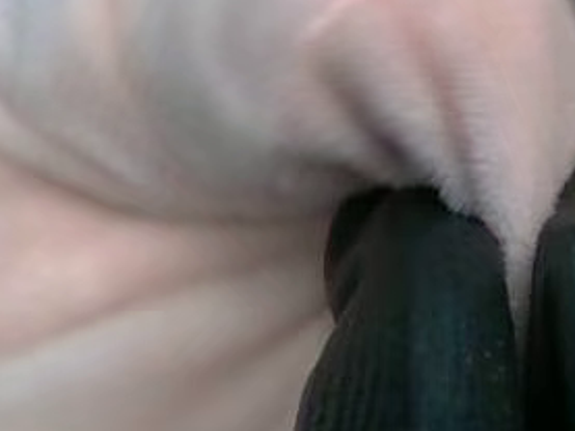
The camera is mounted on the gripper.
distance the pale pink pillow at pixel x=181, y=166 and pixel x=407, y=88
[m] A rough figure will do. I get 0.04 m.
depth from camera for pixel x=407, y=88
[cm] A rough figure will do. That's 7 cm.
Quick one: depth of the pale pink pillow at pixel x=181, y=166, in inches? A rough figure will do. Roughly 4 in from the viewpoint.
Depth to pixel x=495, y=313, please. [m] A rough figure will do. It's roughly 0.06 m from the lens.
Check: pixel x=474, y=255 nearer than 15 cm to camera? yes
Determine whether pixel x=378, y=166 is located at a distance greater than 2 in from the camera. yes
